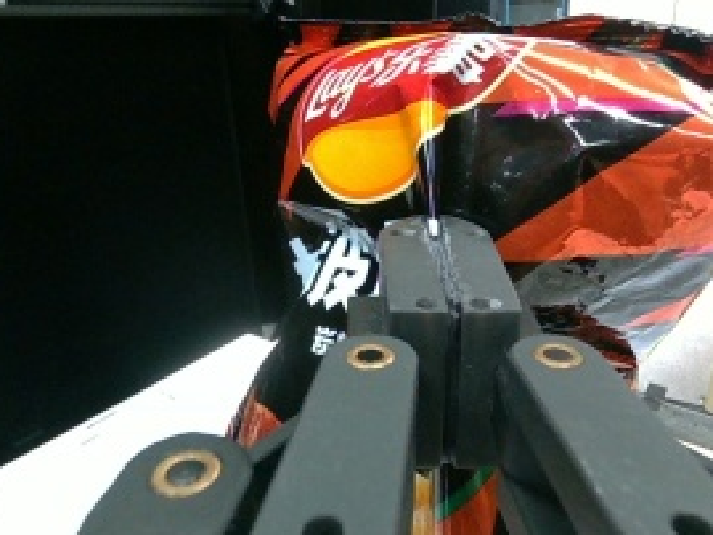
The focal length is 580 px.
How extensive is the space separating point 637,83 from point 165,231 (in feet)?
4.17

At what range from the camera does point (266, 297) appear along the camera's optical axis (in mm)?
1558

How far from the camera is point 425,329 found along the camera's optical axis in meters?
0.08

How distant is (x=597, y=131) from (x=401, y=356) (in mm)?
60

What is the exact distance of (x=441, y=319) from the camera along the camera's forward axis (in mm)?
80

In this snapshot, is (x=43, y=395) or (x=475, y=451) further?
(x=43, y=395)

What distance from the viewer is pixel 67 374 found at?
3.897ft

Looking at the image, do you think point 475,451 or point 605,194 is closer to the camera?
point 475,451

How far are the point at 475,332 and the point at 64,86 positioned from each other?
3.820 feet

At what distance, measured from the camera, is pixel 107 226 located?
1.18 meters

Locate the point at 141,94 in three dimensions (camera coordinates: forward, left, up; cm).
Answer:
(117.4, 42.9, 34.9)

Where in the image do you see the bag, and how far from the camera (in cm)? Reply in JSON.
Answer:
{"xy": [579, 144], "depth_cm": 10.3}

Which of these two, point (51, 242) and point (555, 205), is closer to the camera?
point (555, 205)

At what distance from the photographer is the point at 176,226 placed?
130.6cm

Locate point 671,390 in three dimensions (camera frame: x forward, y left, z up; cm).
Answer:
(159.6, -90.3, -35.3)

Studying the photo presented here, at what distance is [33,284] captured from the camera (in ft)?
3.59

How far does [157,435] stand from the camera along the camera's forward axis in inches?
18.97

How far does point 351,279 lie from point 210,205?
1292 mm
